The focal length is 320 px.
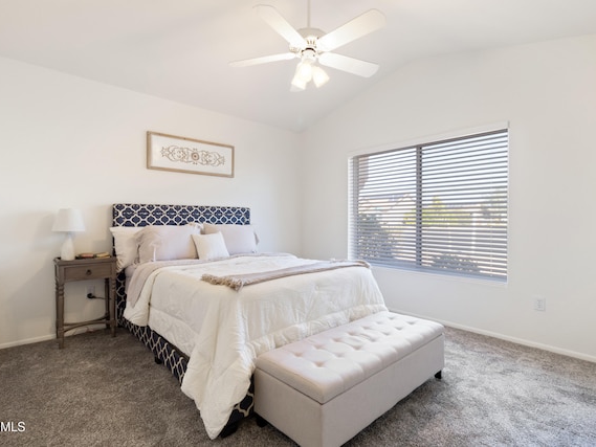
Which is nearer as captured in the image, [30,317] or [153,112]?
[30,317]

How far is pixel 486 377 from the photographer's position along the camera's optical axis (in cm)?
235

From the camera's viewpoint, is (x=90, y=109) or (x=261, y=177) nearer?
(x=90, y=109)

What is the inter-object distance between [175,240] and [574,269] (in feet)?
11.8

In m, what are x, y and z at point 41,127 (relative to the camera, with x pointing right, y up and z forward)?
(-2.41, 0.90, 2.87)

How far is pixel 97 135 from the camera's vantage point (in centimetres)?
318

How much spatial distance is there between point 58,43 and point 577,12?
13.5 ft

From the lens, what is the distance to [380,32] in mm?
3076

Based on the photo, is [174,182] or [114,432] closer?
[114,432]

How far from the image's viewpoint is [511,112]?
10.1 ft

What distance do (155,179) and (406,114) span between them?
10.1 feet

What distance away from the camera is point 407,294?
385 centimetres

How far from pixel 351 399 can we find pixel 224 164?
335 cm

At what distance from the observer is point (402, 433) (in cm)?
171

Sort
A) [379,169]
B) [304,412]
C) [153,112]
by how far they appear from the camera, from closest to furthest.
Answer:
[304,412] → [153,112] → [379,169]

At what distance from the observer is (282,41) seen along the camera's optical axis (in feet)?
9.98

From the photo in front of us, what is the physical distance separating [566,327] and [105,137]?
4.70 m

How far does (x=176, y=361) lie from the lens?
214 cm

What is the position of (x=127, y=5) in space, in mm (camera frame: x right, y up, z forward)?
(-1304, 1662, 2358)

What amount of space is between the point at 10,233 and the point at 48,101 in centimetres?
128

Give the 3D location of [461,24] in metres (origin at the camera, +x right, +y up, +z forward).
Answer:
(1.43, 1.75, 2.84)

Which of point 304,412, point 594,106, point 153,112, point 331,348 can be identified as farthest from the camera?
point 153,112

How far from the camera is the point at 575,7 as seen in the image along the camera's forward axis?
2.38 meters
